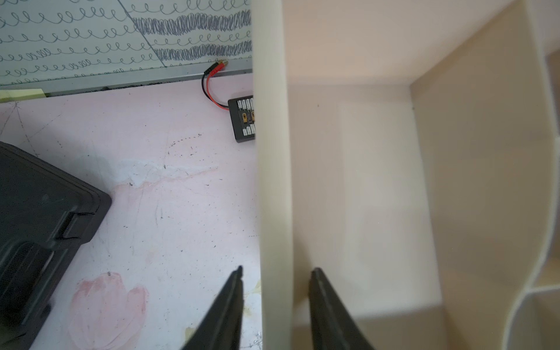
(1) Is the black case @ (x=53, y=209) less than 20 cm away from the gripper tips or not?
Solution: no
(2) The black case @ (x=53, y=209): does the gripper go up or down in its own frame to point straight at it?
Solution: down
